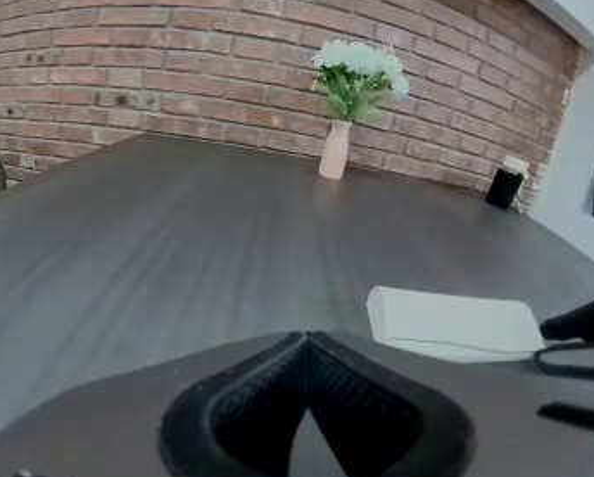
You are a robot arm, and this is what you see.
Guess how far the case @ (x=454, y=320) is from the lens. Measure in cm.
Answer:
19.7
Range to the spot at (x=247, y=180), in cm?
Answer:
46.5
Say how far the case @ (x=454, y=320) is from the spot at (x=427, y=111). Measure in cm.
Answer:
68.4
